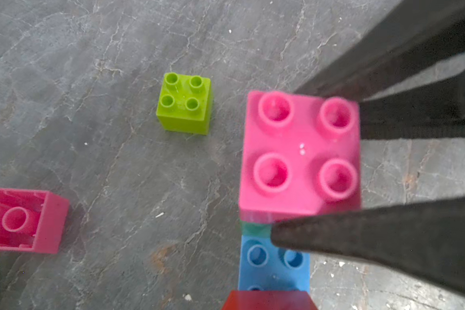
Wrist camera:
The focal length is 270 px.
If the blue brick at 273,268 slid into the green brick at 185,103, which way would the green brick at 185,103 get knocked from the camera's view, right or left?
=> left
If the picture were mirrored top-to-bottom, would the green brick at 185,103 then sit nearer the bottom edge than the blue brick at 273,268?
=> yes
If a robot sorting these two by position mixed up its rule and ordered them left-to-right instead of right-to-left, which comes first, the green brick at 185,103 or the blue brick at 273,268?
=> the green brick
